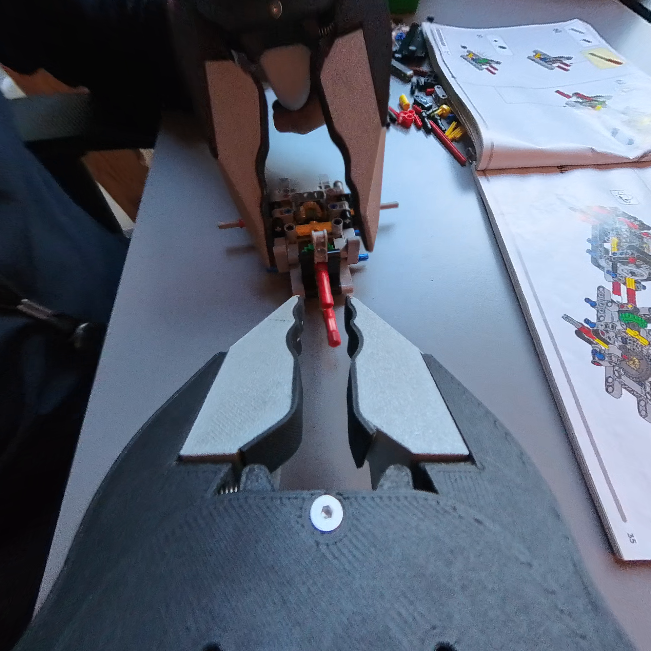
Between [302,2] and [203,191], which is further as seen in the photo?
[203,191]

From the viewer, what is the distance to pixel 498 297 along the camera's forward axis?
18.4 cm

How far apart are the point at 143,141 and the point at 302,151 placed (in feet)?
0.68

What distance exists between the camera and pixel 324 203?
0.19 meters

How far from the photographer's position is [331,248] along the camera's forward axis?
164 mm

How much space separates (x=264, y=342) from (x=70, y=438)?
227 millimetres

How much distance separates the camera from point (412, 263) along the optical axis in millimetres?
199

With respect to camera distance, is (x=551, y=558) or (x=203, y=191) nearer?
(x=551, y=558)

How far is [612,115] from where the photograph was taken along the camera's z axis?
0.24m

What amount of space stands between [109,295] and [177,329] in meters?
0.12

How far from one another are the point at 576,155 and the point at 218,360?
0.31 metres

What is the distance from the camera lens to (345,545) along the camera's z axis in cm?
4.6

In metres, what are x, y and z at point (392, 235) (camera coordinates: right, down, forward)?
(0.052, -0.070, 0.212)

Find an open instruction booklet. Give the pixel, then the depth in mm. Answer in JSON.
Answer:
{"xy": [563, 317], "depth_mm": 172}

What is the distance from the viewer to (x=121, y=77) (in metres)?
0.27

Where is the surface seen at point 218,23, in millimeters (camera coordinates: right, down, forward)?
(-49, -138, 125)

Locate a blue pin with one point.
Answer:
(364, 256)

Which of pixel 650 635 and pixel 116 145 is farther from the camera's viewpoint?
pixel 116 145

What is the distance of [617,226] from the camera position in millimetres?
199
